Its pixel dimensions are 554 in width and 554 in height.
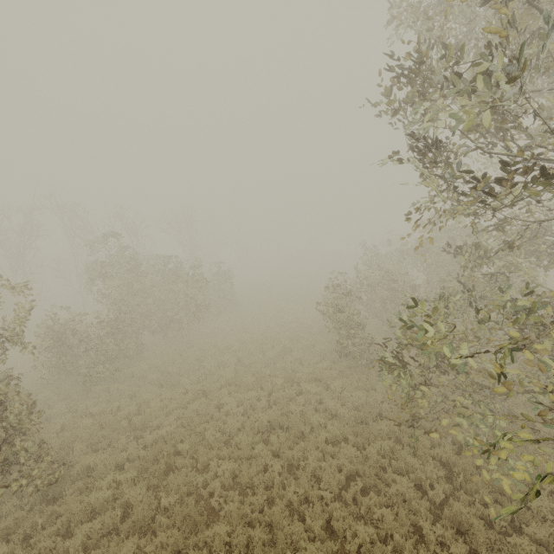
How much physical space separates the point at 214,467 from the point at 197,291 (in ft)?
41.1

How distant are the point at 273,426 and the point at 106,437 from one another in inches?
257

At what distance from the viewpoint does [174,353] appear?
17734 mm

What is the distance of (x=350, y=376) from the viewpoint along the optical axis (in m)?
13.4

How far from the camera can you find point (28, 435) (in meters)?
8.27

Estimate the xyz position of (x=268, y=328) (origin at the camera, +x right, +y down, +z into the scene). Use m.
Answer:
(-0.62, 3.87, 20.83)

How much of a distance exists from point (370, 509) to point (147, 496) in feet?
20.8

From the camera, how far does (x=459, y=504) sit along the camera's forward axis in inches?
263

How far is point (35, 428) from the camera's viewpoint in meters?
8.16

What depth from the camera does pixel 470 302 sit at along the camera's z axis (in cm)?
518

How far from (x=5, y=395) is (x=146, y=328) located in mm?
10203

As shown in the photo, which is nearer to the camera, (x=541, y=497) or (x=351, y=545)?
(x=351, y=545)

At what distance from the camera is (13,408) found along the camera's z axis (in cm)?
733

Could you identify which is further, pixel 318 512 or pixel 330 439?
pixel 330 439

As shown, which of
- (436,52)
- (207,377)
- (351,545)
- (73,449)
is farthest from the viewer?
(207,377)

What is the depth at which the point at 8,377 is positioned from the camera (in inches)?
356

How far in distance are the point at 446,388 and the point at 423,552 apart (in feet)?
24.2

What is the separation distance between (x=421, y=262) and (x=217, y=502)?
57.1 feet

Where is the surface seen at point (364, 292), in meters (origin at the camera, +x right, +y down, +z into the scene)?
(5.97, 1.03, 18.81)

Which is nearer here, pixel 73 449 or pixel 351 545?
pixel 351 545

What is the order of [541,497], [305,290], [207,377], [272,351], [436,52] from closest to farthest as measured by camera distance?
1. [436,52]
2. [541,497]
3. [207,377]
4. [272,351]
5. [305,290]

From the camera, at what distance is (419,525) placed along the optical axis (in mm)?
6953
